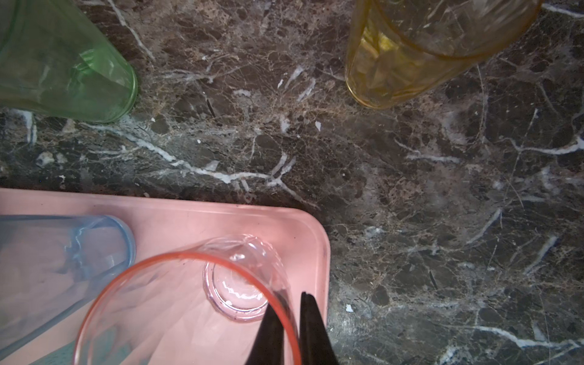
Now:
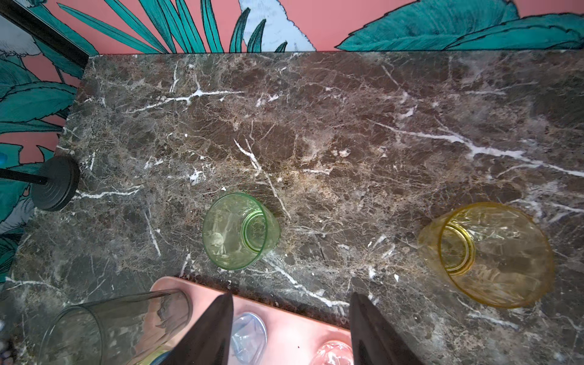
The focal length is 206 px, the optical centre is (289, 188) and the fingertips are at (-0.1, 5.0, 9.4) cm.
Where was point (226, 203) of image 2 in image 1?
out of view
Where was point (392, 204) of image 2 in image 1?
[310, 19]
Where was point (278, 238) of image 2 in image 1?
[136, 94]
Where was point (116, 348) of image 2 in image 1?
out of view
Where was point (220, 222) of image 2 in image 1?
out of view
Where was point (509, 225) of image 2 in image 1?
out of view
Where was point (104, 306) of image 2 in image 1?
out of view
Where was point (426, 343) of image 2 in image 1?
[356, 204]
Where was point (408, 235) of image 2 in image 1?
[333, 62]
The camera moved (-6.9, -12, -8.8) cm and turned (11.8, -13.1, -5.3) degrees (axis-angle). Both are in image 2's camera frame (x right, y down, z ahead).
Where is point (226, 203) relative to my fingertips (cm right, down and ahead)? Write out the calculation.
Same point in image 1: out of view, so can't triangulate
Depth ≈ 25.8 cm
Right of the camera ≈ -7.8 cm
Down from the camera ≈ 1.7 cm
Offset = (right, down, depth) − fingertips = (-7.8, 1.7, 25.8) − (-0.1, 5.0, 9.4) = (-7.7, -3.3, 16.4) cm
Between the fingers? no
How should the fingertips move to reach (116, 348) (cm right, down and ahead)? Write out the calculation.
Same point in image 1: out of view, so can't triangulate
Depth ≈ 19.8 cm
Right of the camera ≈ -16.7 cm
Down from the camera ≈ 14.5 cm
Offset = (right, down, depth) − fingertips = (-16.7, 14.5, 19.8) − (-0.1, 5.0, 9.4) = (-16.6, 9.5, 10.4) cm
Between the fingers? no
